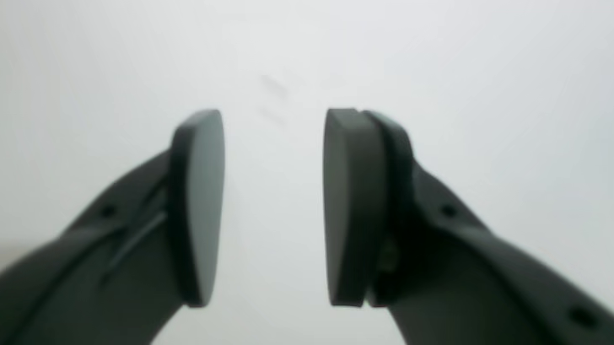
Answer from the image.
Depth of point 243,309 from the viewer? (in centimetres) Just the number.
17.8

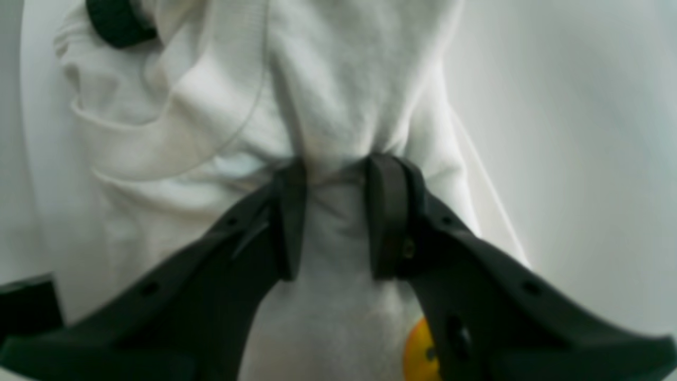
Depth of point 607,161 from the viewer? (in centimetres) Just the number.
10.8

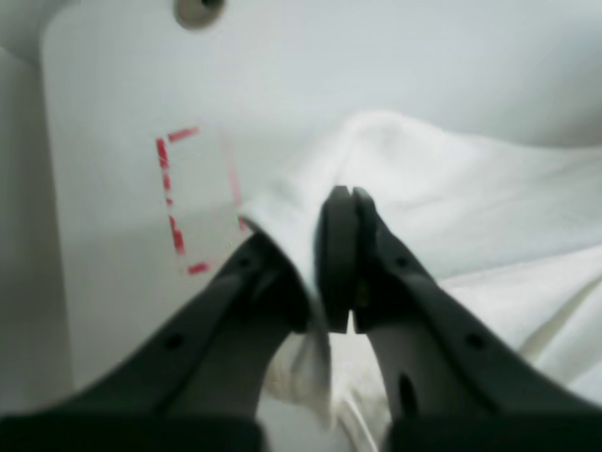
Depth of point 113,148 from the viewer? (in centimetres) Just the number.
43.6

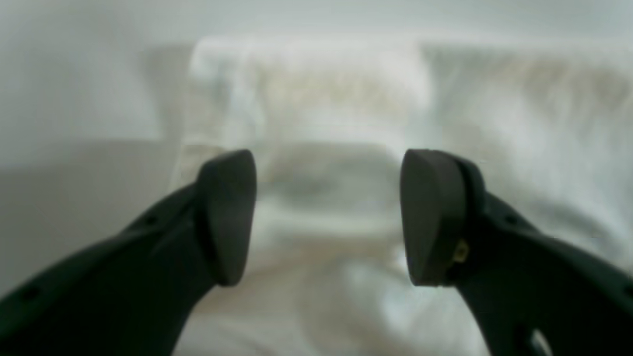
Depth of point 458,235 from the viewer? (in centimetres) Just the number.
7.5

